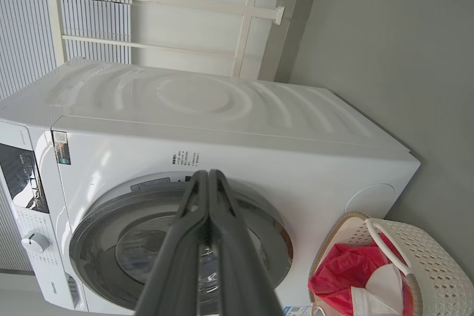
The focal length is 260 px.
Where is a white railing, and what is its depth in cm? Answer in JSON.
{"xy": [245, 9], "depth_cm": 108.3}
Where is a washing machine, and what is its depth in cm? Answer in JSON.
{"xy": [103, 135], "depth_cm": 43.7}
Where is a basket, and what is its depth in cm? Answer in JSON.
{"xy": [437, 279], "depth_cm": 36.3}
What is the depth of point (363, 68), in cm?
68.7
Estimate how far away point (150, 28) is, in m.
1.182
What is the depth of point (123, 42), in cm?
121.1
